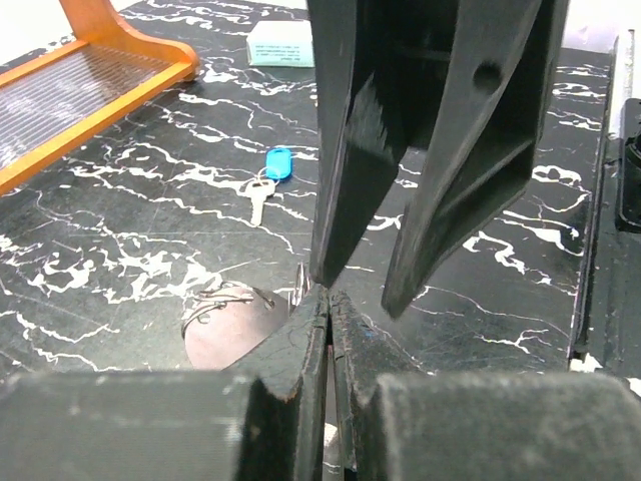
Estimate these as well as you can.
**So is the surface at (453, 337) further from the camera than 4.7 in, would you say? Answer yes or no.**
yes

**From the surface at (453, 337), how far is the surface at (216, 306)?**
The surface at (453, 337) and the surface at (216, 306) sit about 6.0 in from each other.

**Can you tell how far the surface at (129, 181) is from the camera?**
The surface at (129, 181) has a depth from the camera of 15.1 in.

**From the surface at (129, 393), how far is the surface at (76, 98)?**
From the surface at (129, 393) to the surface at (76, 98) it is 20.4 in.

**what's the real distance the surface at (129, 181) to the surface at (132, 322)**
The real-world distance between the surface at (129, 181) and the surface at (132, 322) is approximately 6.0 in.

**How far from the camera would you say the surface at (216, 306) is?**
The surface at (216, 306) lies at roughly 11.3 in from the camera.

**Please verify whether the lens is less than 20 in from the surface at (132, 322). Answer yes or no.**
yes

